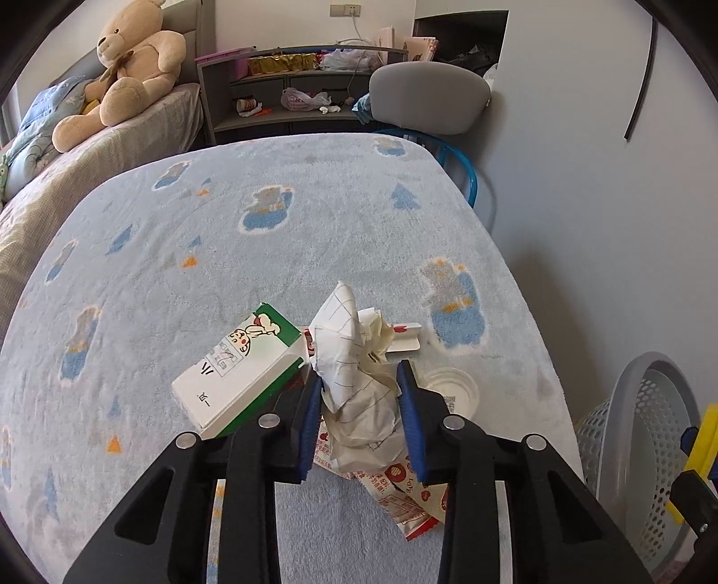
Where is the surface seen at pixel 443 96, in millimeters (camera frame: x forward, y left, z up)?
(563, -223, 568)

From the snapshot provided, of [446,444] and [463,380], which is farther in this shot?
[463,380]

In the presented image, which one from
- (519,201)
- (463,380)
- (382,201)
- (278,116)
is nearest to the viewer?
(463,380)

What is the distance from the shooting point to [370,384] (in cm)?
10.6

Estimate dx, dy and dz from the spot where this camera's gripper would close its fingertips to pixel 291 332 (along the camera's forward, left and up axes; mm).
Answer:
(22, 39, 20)

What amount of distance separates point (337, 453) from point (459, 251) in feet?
0.68

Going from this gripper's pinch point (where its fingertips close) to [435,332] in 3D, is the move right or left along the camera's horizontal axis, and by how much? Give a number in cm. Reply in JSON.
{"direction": "right", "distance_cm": 5.3}

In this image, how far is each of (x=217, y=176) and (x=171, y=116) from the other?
934 millimetres

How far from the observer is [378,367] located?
11.3 cm

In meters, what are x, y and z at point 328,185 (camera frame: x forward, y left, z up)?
(0.296, 0.037, 0.139)

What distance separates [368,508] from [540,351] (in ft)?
0.56

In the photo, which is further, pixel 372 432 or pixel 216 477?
pixel 372 432

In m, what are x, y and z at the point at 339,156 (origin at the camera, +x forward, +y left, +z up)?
(0.346, 0.029, 0.210)

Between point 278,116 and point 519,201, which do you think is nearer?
point 519,201

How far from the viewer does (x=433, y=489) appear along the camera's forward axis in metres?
0.11

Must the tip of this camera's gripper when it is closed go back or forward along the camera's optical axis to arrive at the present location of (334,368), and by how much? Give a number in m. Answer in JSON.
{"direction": "back", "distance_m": 0.027}

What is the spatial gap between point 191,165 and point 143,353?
1.092 feet

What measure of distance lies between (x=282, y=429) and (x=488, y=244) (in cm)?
25.6

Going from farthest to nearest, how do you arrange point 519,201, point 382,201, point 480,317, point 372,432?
point 519,201 → point 382,201 → point 480,317 → point 372,432

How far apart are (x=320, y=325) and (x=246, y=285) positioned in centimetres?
12.6

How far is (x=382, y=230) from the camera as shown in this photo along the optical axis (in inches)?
9.94

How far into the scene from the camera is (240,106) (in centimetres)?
94.7

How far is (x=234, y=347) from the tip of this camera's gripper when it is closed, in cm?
7.4

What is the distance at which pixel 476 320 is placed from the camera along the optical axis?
199 mm

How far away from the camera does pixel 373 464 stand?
101mm

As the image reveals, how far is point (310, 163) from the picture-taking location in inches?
12.97

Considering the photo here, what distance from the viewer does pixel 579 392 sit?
16.80 inches
